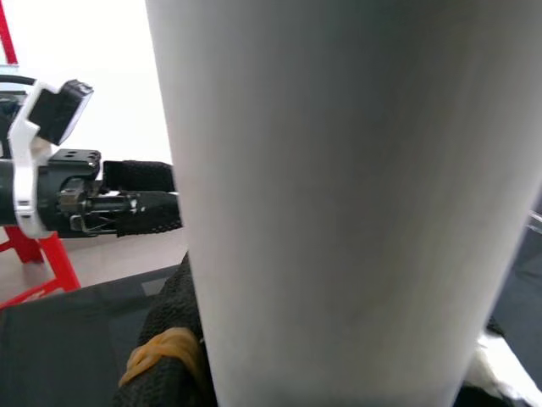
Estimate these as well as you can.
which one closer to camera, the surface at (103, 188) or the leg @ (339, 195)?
leg @ (339, 195)
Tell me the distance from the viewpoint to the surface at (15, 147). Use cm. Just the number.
20.4
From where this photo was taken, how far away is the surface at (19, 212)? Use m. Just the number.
0.208
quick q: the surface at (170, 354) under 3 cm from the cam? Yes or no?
no
